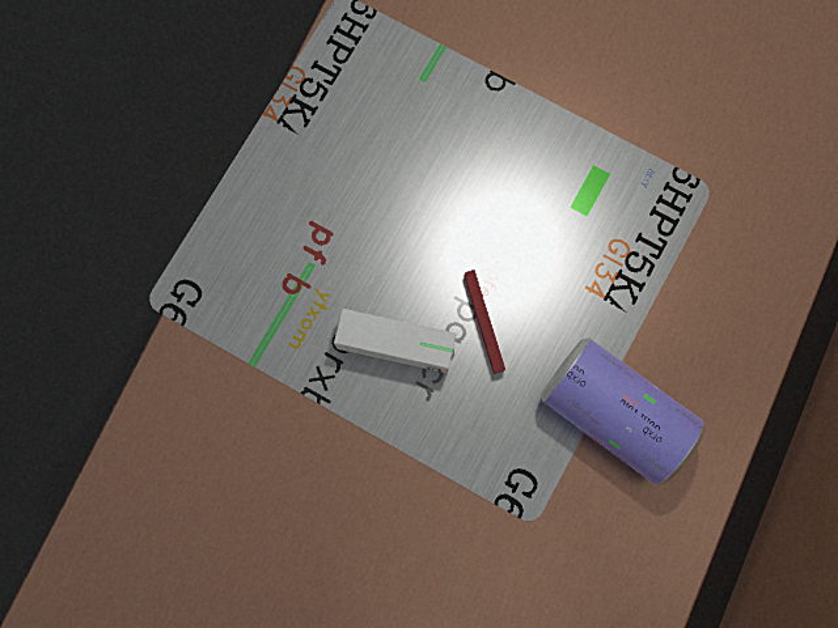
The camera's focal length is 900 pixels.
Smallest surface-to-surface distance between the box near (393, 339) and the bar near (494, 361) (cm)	2.3 cm
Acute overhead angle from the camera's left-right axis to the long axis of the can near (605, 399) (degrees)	37°
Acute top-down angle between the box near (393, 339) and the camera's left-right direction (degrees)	13°
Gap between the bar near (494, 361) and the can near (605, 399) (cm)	3.6 cm
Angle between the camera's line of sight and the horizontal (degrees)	80°
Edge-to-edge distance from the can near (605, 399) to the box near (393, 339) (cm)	8.0 cm
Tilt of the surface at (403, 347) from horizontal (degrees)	0°
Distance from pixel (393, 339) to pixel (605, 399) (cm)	18.0 cm
